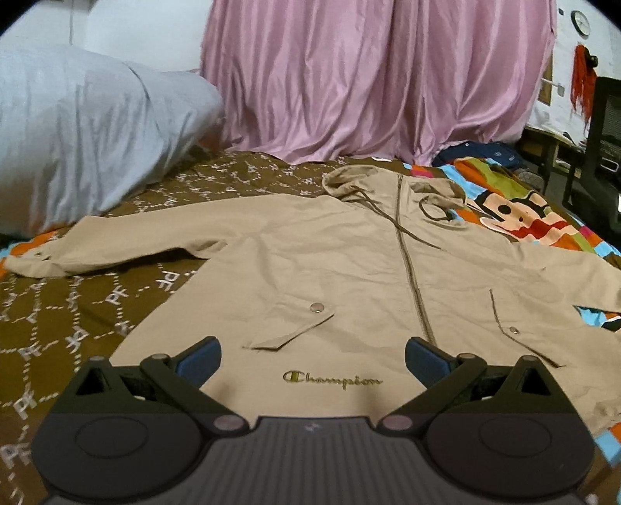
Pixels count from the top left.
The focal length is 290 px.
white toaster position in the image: Can't see any white toaster.
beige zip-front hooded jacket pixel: <349, 263>
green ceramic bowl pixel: No green ceramic bowl in this image.
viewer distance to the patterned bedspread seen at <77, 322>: 24 centimetres.
